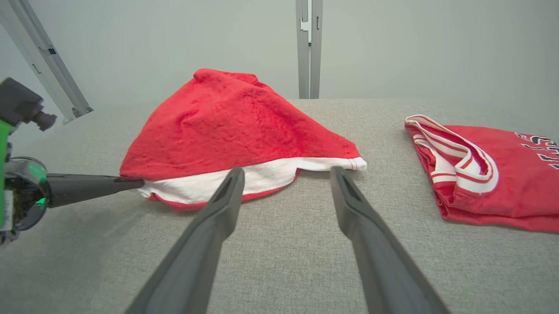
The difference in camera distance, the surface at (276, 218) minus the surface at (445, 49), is -39.6 cm.
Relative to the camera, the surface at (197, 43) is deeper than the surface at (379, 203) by 50.3 cm.
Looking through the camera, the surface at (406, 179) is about 26.7 cm away.
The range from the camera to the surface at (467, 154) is 22.2 cm.
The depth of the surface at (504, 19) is 55.8 cm.
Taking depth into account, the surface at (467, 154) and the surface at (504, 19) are 66.7 cm apart.
